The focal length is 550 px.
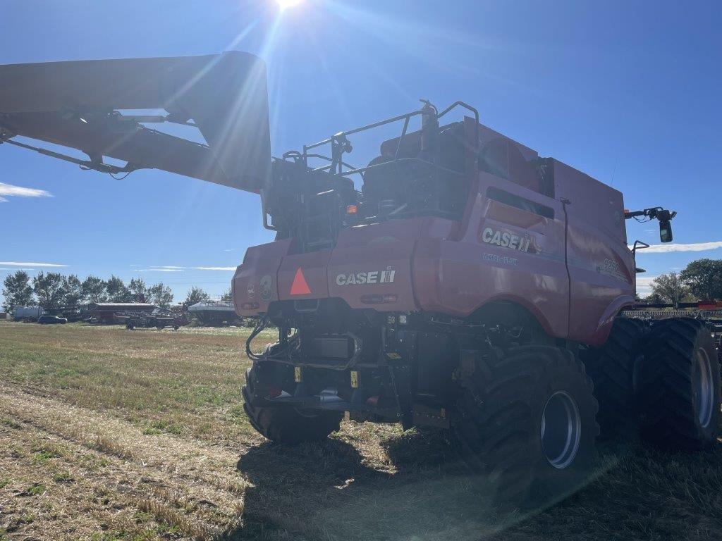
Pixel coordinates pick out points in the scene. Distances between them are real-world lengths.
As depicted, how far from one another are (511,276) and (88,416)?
591 centimetres

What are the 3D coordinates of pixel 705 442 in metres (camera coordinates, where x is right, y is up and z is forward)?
(3.69, -1.85, 5.93)

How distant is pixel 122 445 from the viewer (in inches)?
225

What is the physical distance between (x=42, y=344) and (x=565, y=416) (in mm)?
21525

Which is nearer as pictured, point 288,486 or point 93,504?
point 93,504

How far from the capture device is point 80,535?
3.63 m

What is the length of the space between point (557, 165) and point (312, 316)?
126 inches

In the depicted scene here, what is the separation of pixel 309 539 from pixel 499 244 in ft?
9.38

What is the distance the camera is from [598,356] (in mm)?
6547

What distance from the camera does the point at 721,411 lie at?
304 inches

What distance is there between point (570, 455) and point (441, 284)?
2048 millimetres

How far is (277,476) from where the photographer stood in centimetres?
519

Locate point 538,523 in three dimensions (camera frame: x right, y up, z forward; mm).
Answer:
(1291, -1846, 4035)

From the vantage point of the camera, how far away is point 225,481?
15.9ft

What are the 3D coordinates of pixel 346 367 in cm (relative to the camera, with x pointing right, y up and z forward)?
(-13, -87, 496)

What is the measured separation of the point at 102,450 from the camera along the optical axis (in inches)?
221

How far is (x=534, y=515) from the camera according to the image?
417cm

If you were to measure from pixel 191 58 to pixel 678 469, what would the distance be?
5.85 metres

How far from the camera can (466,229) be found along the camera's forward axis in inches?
183

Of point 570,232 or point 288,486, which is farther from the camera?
point 570,232

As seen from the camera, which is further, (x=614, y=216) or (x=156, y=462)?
(x=614, y=216)

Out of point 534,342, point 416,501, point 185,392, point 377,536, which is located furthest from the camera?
point 185,392

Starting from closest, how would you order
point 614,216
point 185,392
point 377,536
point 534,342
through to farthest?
point 377,536, point 534,342, point 614,216, point 185,392
